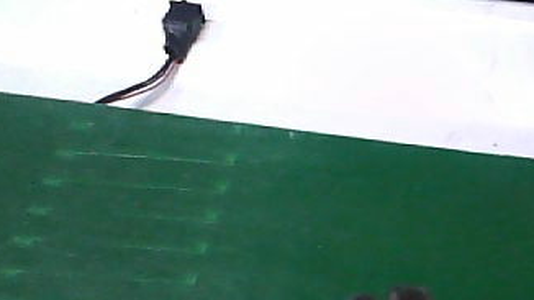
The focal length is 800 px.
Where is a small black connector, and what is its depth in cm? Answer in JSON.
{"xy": [184, 20], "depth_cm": 49.1}
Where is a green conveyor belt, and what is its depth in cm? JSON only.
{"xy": [85, 269], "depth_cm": 32.7}
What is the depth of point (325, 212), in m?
0.343
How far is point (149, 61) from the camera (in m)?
0.489
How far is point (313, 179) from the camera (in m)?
0.353
